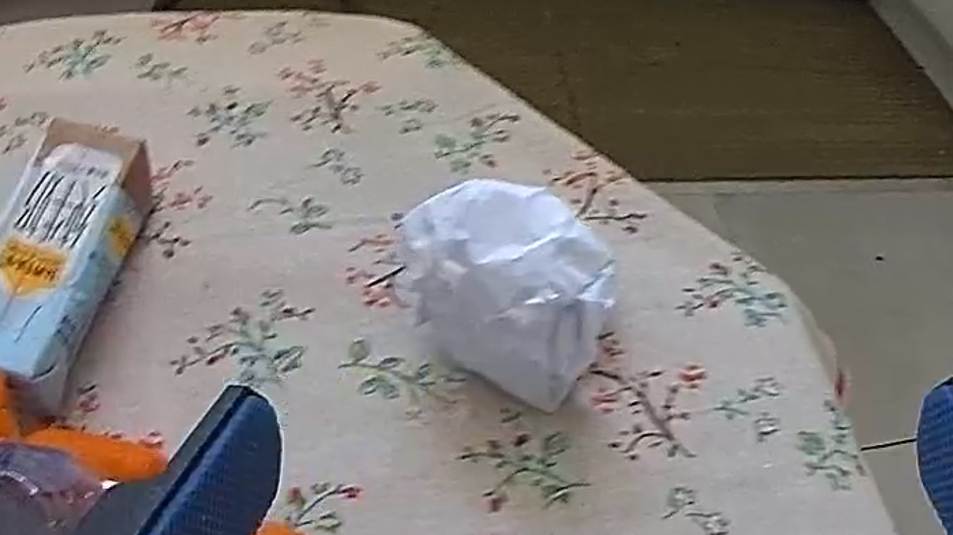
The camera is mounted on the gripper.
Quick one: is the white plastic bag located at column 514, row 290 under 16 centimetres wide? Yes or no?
yes

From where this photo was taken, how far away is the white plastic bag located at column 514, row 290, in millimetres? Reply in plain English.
The z-distance from the camera to the white plastic bag located at column 514, row 290 is 267 millimetres.

